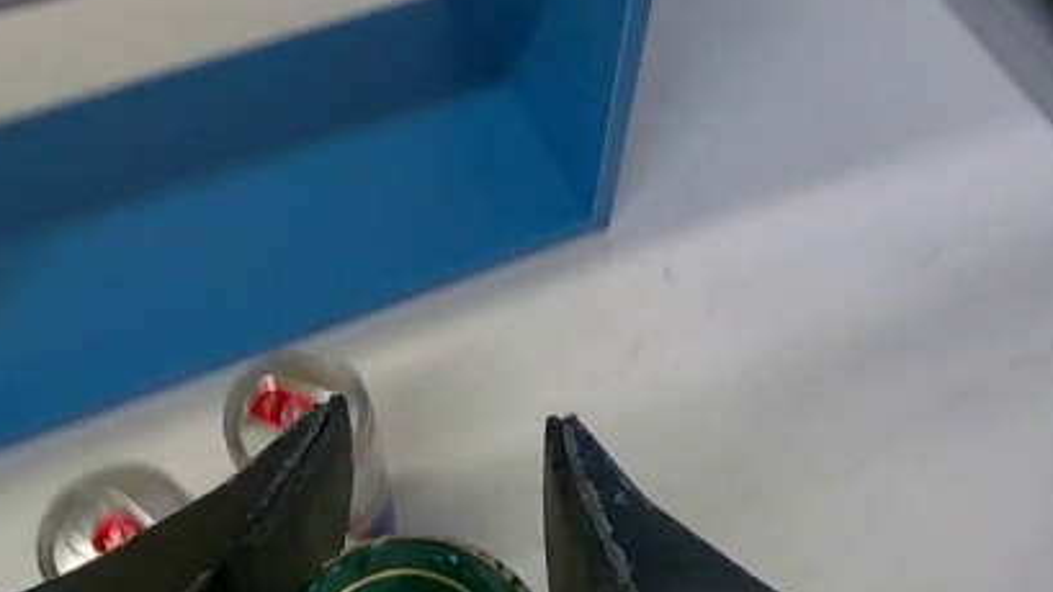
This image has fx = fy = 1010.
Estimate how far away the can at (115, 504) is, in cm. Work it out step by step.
Real span ≈ 4.5 cm
Opposite edges: (38, 543), (169, 478)
Apparent span = √((169 - 38)² + (543 - 478)²) = 146 px
Depth = focal length · real span / apparent span = 1010 · 4.5 / 146 = 31.1 cm
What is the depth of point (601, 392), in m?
0.504
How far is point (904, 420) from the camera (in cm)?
50.0
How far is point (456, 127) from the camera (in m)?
0.576
